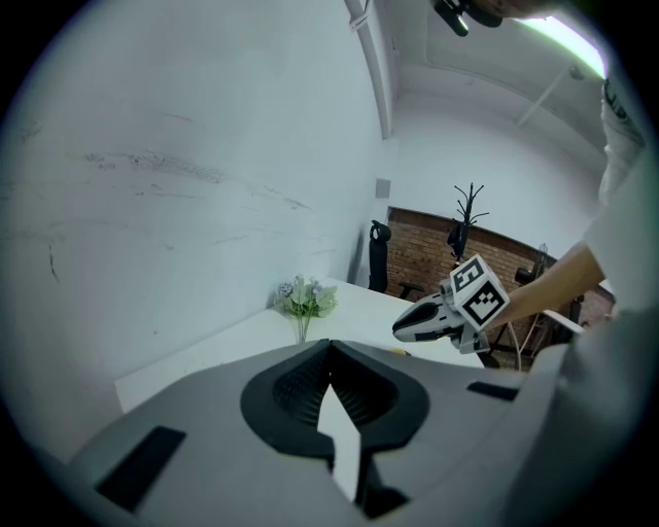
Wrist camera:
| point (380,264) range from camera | 52.4 in |
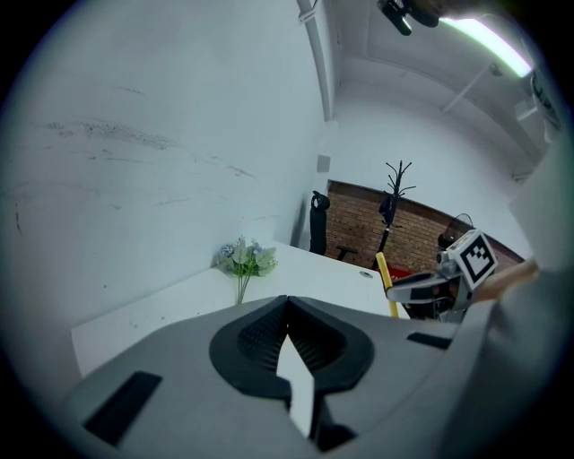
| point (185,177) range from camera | 9.1 in |
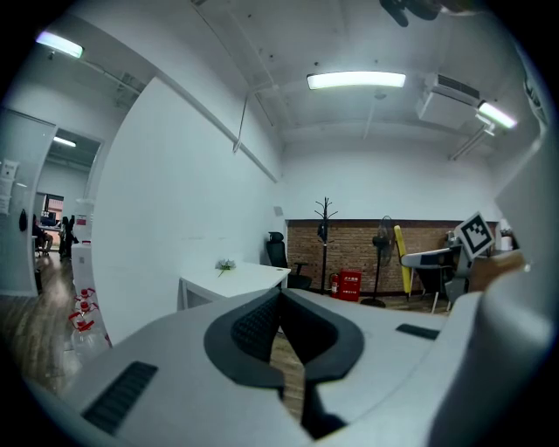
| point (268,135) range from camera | 82.6 in |
